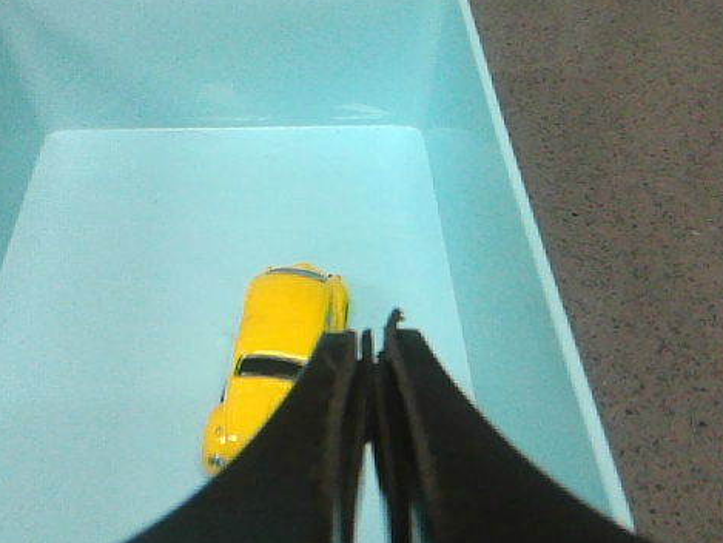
Question: What distance separates the surface at (265, 491) from the camera (centimetres)? Answer in a sentence.
Answer: By my estimate, the surface at (265, 491) is 7.5 cm from the camera.

Question: What distance separates the surface at (406, 420) from the camera (centimetres)? Answer in a sentence.
Answer: By my estimate, the surface at (406, 420) is 9.4 cm from the camera.

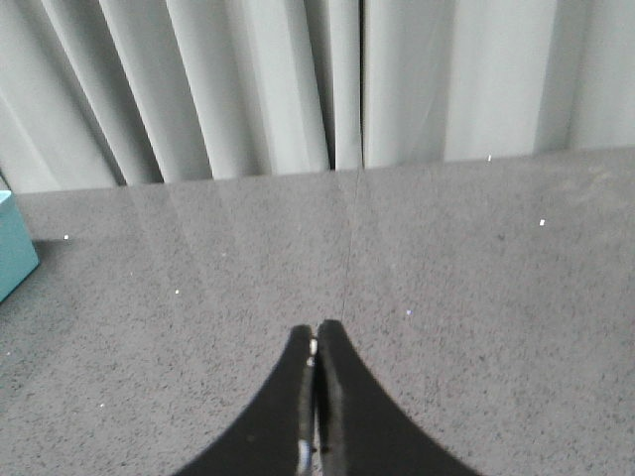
Question: What distance separates the surface at (128, 277) from the camera (centimetres)? Answer in a sentence.
Answer: By my estimate, the surface at (128, 277) is 58.7 cm from the camera.

Question: What distance separates the surface at (495, 241) from the camera (centimetres)? Answer in a sentence.
Answer: By my estimate, the surface at (495, 241) is 54.2 cm from the camera.

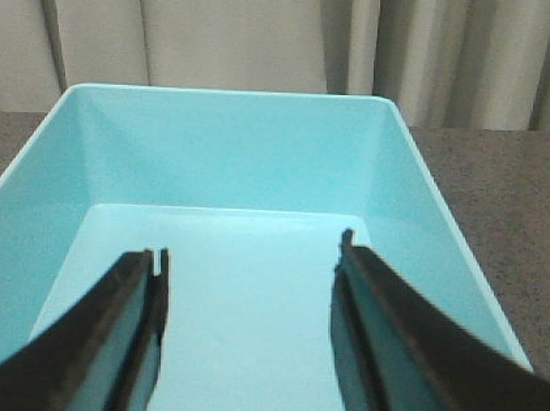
Question: What distance separates the surface at (400, 148) from the camera (centimetres)? Answer in a sentence.
Answer: By my estimate, the surface at (400, 148) is 42.3 cm from the camera.

Question: What distance separates the surface at (465, 235) from the camera (centimetres)? Answer in a sentence.
Answer: By my estimate, the surface at (465, 235) is 51.1 cm from the camera.

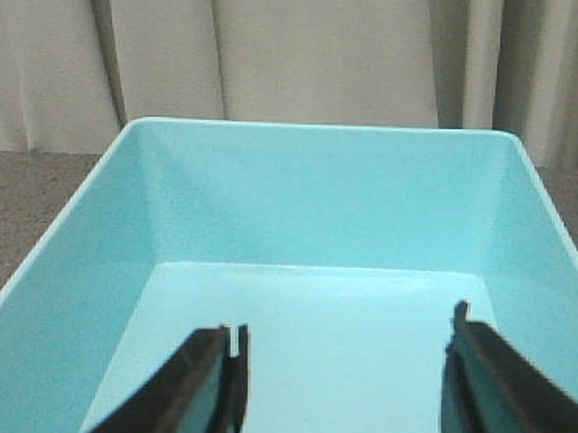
Question: What distance separates the surface at (357, 211) from the camera (centimetres)? Answer in a sentence.
Answer: By my estimate, the surface at (357, 211) is 48.8 cm from the camera.

Question: What distance separates the surface at (309, 28) from the camera (centimetres)? Answer in a sentence.
Answer: By my estimate, the surface at (309, 28) is 63.1 cm from the camera.

